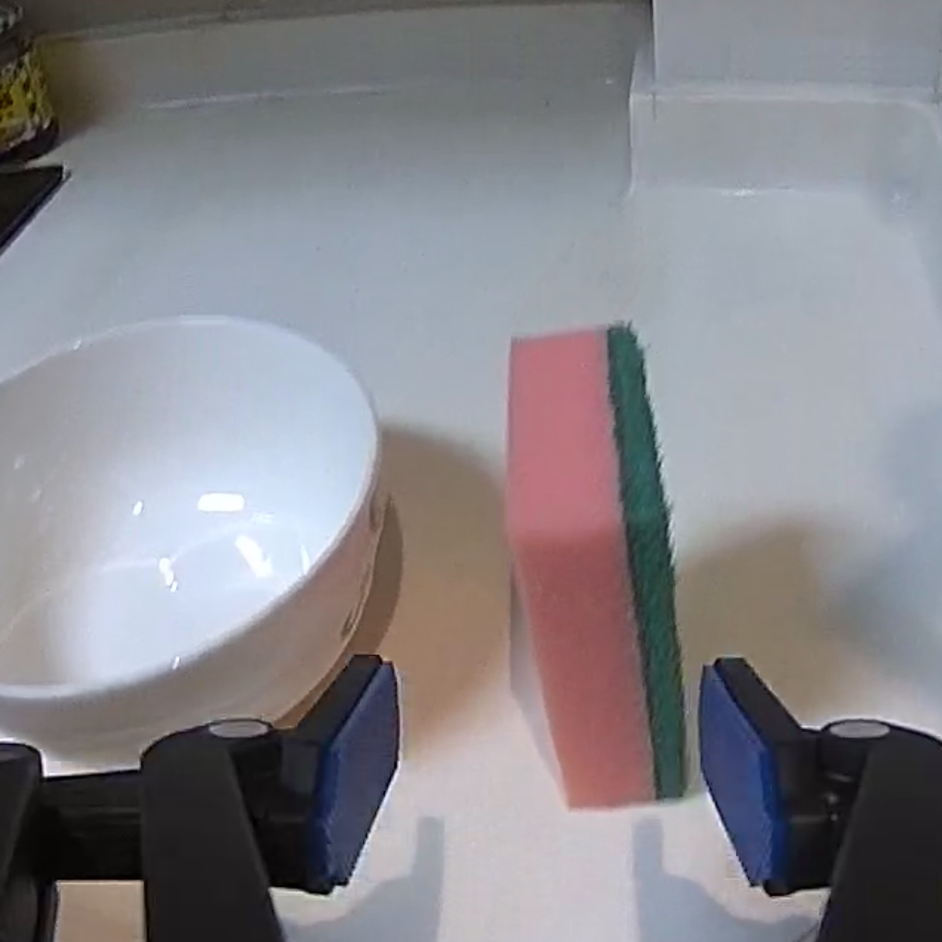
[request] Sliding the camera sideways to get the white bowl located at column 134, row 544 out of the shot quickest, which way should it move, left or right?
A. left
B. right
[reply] B
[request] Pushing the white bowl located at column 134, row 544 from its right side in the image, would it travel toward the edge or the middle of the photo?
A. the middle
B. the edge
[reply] B
